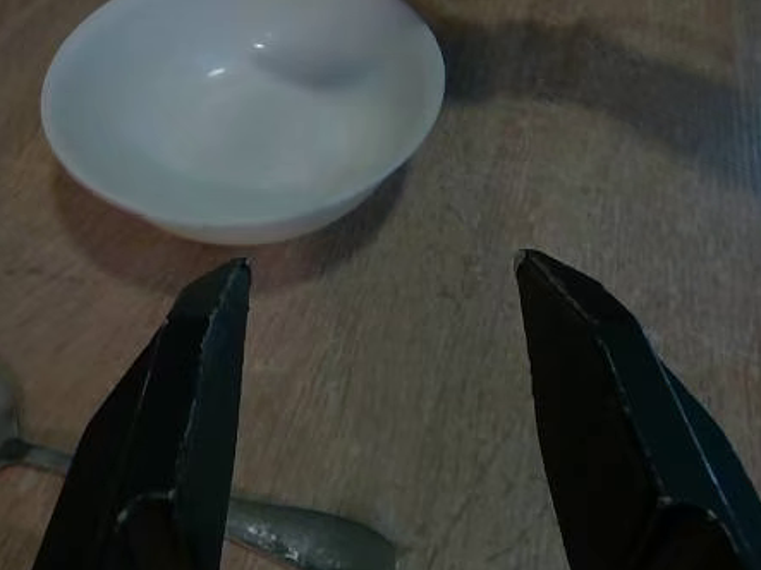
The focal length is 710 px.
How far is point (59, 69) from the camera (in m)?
0.287
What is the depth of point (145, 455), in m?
0.068
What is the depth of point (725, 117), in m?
0.314
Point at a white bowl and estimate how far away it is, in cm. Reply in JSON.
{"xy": [237, 98], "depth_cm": 31.4}
